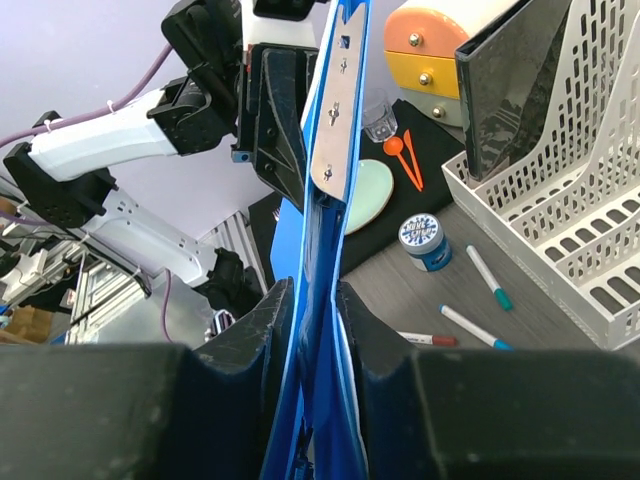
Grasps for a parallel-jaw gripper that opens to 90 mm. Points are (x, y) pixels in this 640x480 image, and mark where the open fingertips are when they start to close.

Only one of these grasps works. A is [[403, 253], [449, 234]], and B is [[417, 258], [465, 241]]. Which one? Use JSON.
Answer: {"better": "A", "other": "finger_hits_object"}

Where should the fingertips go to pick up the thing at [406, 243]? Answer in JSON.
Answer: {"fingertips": [[401, 254], [450, 229]]}

